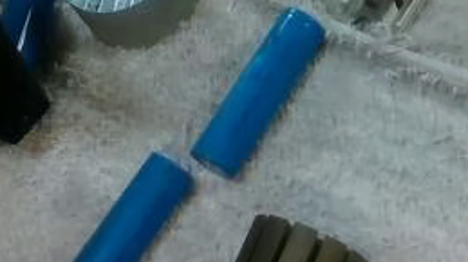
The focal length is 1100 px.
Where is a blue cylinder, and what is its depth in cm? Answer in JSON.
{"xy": [275, 71], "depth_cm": 38.9}
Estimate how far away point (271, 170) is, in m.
0.39
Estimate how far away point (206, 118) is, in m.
0.40
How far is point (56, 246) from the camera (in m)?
0.39
